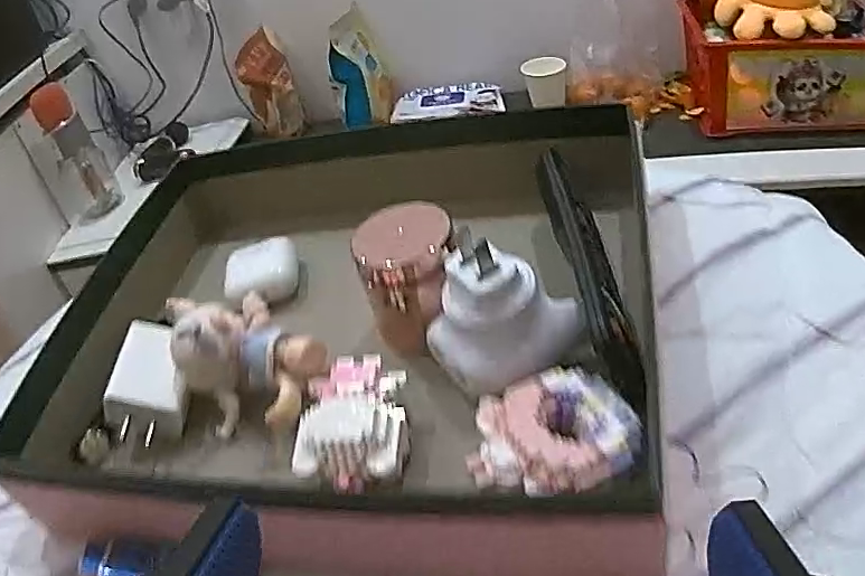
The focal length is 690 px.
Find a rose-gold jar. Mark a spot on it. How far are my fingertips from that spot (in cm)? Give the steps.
Where the fingertips would meet: at (485, 521), depth ≈ 12.9 cm
Rose-gold jar: at (403, 243), depth ≈ 29.4 cm
Ahead = object depth - fingertip depth = 29.4 - 12.9 = 16.5 cm
Right of the fingertips ≈ -3.4 cm
Down from the fingertips ≈ -7.4 cm
Distance = √(ahead² + right² + down²) = √(16.5² + (-3.4)² + (-7.4)²) = 18.4 cm
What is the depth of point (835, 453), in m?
0.24
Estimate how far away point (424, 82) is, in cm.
122.0
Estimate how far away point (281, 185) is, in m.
0.41
